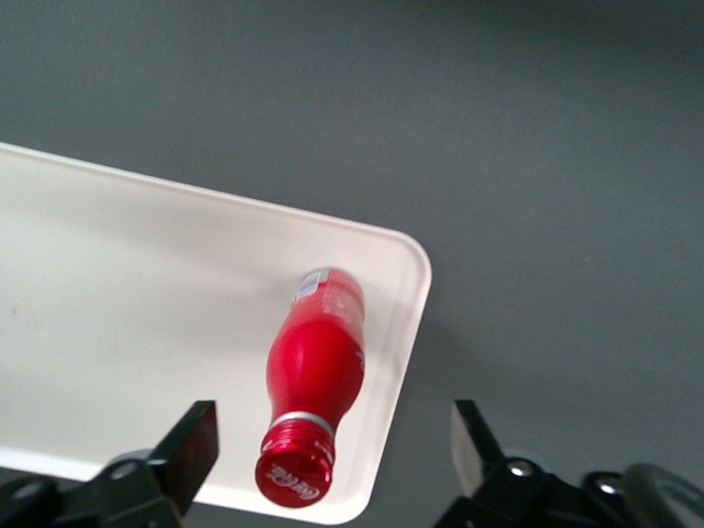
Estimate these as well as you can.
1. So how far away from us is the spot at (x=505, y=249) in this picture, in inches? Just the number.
12
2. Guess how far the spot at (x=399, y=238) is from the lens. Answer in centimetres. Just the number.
30
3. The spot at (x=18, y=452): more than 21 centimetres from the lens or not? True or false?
true
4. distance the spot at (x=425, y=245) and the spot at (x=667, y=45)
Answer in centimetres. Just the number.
20
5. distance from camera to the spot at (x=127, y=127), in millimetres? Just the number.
280
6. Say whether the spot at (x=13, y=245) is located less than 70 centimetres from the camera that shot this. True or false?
true
